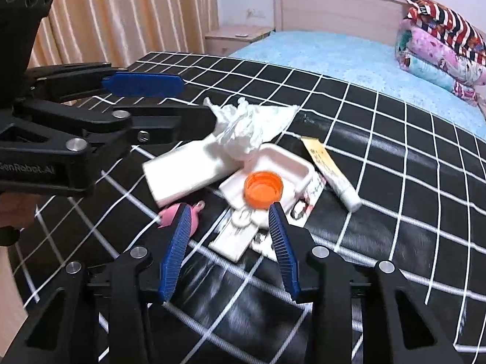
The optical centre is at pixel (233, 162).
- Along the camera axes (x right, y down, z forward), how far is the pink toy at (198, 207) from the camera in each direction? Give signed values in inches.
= -1.0, 1.4, 6.4
